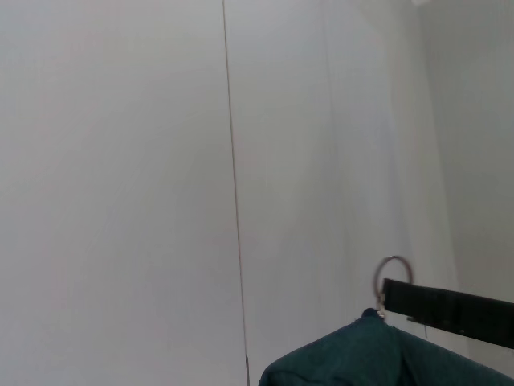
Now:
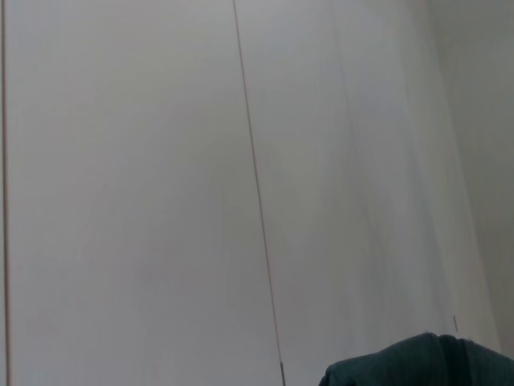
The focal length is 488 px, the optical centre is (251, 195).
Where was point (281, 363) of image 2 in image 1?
[247, 357]
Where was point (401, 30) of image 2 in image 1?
[390, 36]
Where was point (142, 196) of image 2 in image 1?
[115, 182]
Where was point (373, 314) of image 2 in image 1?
[343, 315]
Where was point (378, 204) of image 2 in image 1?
[356, 207]
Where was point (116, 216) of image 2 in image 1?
[87, 201]
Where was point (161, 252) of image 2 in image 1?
[131, 240]
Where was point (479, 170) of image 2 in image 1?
[458, 180]
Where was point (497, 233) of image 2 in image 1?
[472, 243]
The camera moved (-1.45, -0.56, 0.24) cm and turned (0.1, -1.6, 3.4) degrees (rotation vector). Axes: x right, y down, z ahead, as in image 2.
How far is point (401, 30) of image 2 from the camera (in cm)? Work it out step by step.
Same point in image 1: (390, 36)
Lens distortion: small
Corrected for the turn = (390, 36) rotated by (-0.1, 1.6, -3.4) degrees = (395, 27)
Parallax in x = 395 − 401 = -6 px, too small to triangulate
Depth by eye ≈ 148.9 cm
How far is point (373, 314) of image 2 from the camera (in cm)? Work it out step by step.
Same point in image 1: (343, 315)
Lens distortion: small
Corrected for the turn = (343, 315) rotated by (-0.1, 1.6, -3.4) degrees = (364, 311)
Parallax in x = 364 − 373 = -9 px, too small to triangulate
Depth by eye ≈ 92.4 cm
